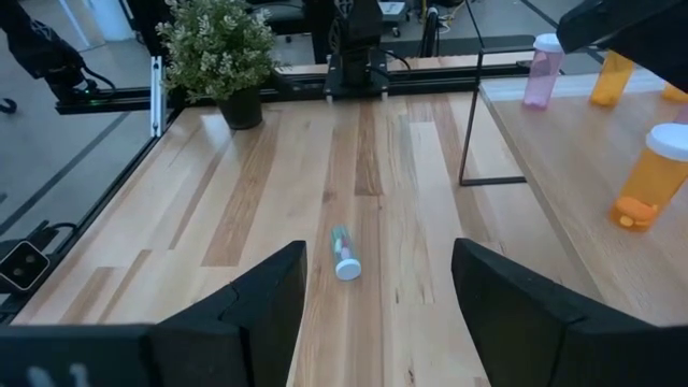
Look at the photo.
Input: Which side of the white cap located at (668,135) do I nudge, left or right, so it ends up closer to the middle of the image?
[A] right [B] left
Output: [A]
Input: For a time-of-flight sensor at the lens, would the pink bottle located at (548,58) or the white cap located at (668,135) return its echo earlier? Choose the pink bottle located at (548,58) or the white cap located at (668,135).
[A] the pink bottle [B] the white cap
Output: [B]
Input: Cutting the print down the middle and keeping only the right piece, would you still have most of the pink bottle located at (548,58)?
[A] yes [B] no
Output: [A]
